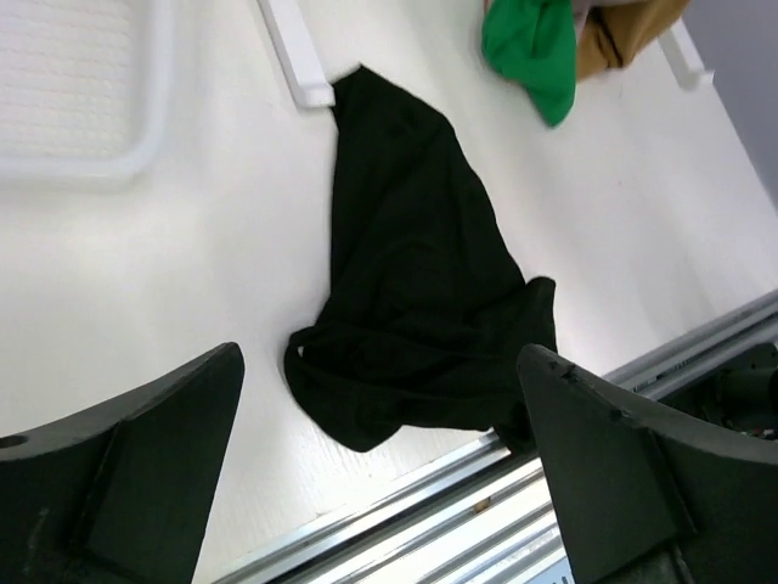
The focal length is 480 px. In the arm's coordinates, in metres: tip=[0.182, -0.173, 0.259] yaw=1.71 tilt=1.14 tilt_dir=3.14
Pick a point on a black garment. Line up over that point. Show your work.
Black garment: pixel (430, 313)
Going straight down, the gripper lands at: (291, 394)
Offset right in the image ≈ 0.109 m
Offset up in the image ≈ 0.069 m
Image right, in the arm's axes = (cos(yaw), sin(yaw)) = (cos(1.71), sin(1.71)) = (-0.139, 0.990)
Image up, in the arm's axes = (-sin(yaw), cos(yaw)) = (-0.990, -0.139)
Move = offset right * image right + offset up * image up = 0.109 * (-0.139, 0.990) + 0.069 * (-0.990, -0.139) = (-0.083, 0.098) m
Goal = tip + move = (0.182, -0.173) + (-0.083, 0.098) = (0.099, -0.075) m
Length of the move = sqrt((-0.083)^2 + 0.098^2) = 0.128 m
Already lined up (within 0.02 m)? 0.128 >= 0.02, so no
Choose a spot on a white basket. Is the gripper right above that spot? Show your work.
White basket: pixel (85, 63)
Going straight down, the gripper lands at: (291, 394)
Offset right in the image ≈ -0.185 m
Offset up in the image ≈ 0.260 m
Image right, in the arm's axes = (cos(yaw), sin(yaw)) = (cos(1.71), sin(1.71)) = (-0.139, 0.990)
Image up, in the arm's axes = (-sin(yaw), cos(yaw)) = (-0.990, -0.139)
Move = offset right * image right + offset up * image up = -0.185 * (-0.139, 0.990) + 0.260 * (-0.990, -0.139) = (-0.232, -0.219) m
Goal = tip + move = (0.182, -0.173) + (-0.232, -0.219) = (-0.050, -0.392) m
Length of the move = sqrt((-0.232)^2 + (-0.219)^2) = 0.319 m
Lined up (within 0.02 m)? 0.319 >= 0.02, so no
